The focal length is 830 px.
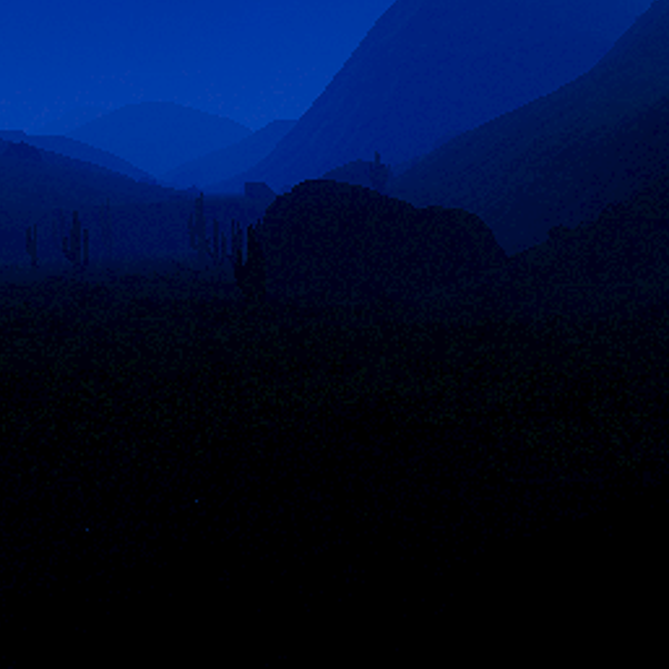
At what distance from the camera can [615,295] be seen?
3042 cm

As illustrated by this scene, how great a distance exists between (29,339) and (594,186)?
126 feet

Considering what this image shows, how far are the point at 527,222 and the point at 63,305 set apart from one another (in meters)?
34.7

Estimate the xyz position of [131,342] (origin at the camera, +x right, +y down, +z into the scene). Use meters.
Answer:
(-5.61, 0.27, 22.70)

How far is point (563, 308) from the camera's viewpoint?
96.3ft

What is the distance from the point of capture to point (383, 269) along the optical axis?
1472 inches

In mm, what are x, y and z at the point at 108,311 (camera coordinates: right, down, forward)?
(-8309, -785, 29917)

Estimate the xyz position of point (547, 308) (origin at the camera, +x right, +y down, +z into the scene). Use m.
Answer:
(6.83, -0.96, 29.66)

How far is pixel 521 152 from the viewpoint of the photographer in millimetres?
66291

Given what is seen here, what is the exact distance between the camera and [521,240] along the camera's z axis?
55.8m

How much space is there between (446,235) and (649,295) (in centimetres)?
929

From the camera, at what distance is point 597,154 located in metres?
54.7

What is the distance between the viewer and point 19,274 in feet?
156

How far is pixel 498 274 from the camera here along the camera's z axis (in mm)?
35780

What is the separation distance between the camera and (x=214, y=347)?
21934 mm
